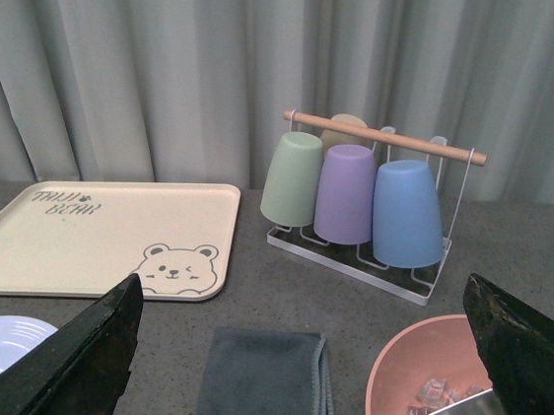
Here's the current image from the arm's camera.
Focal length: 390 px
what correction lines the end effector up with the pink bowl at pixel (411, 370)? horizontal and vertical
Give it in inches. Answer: Shift it 4.5 inches to the right and 8.6 inches down.
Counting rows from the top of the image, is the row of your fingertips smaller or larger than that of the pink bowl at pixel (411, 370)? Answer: The row number is smaller for the fingertips.
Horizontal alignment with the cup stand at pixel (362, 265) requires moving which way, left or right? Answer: Right, I think.
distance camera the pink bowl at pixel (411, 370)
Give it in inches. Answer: It's 12.8 inches away.
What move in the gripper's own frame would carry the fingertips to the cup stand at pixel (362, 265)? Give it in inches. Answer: The TCP reaches the cup stand at pixel (362, 265) after a tool-frame translation of 4.8 inches to the right, 10.6 inches down and 12.9 inches forward.
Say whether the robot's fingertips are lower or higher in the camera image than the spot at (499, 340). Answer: In the camera image, the robot's fingertips appear higher than the spot at (499, 340).
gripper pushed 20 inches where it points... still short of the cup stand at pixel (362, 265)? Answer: no
